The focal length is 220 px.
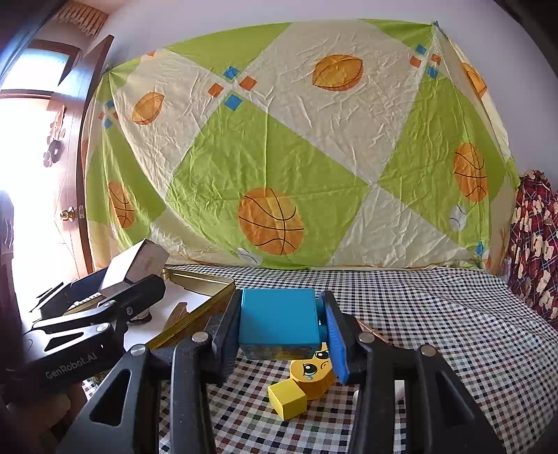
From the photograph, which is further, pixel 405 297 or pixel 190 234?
pixel 190 234

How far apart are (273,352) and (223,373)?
3.5 centimetres

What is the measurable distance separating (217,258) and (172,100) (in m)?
0.488

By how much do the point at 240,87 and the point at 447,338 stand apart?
66.6 centimetres

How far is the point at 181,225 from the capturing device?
559 millimetres

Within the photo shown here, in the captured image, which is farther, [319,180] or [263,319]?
[319,180]

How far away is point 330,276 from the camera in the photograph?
0.492 m

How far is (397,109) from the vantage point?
1.284ft

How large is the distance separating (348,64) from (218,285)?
0.598 metres

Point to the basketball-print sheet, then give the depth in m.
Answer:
(279, 168), 0.466 m

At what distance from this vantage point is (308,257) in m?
0.500

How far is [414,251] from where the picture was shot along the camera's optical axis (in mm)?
450

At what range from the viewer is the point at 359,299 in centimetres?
37.1

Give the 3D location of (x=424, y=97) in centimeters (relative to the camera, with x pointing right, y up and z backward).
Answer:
(36.7, 36.8, -36.5)

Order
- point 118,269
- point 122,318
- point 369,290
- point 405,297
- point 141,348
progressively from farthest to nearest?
point 369,290 → point 405,297 → point 118,269 → point 122,318 → point 141,348

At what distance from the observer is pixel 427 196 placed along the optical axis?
41.9 cm

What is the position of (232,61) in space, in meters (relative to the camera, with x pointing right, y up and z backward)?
(-0.133, 0.485, -0.421)

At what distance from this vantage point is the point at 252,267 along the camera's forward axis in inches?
22.00
